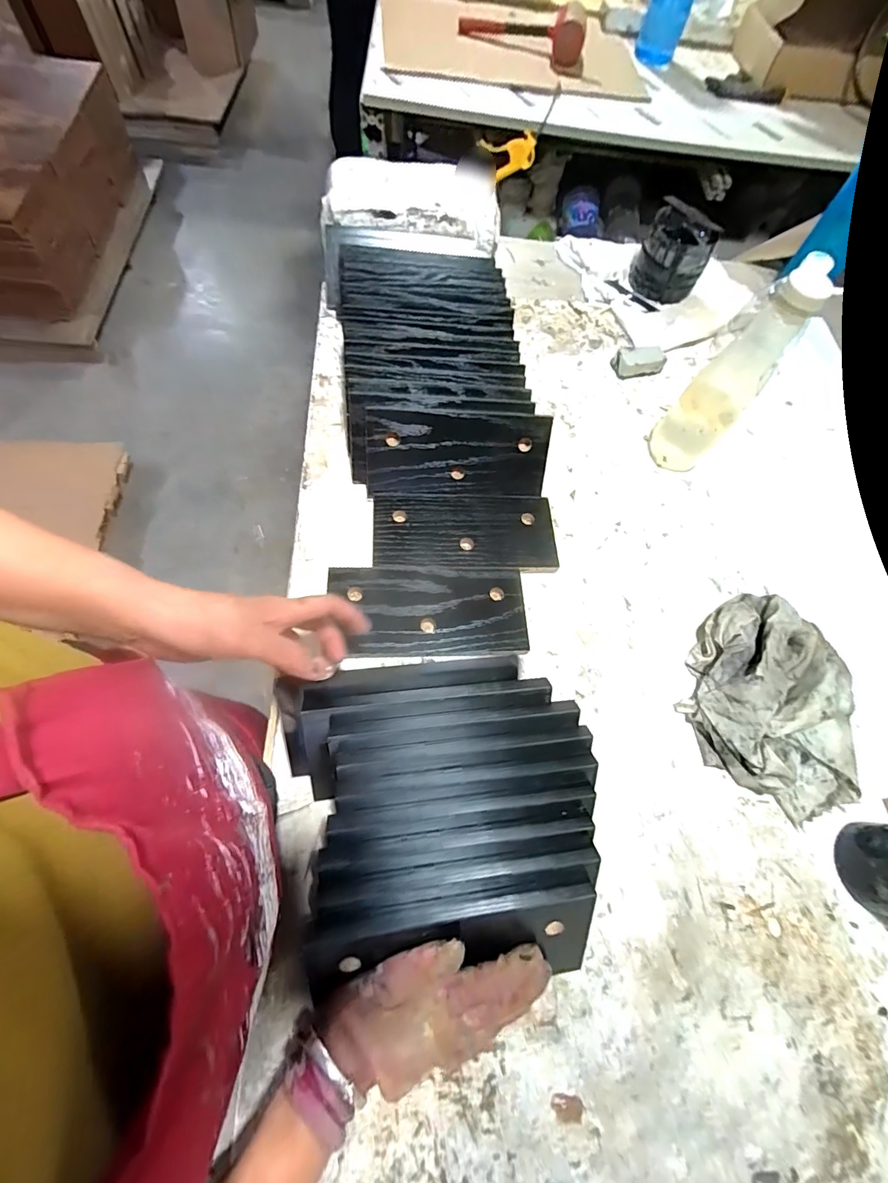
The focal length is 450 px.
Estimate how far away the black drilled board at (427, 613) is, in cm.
45.6
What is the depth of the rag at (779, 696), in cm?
44.4
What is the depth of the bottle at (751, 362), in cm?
48.9
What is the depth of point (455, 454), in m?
0.50
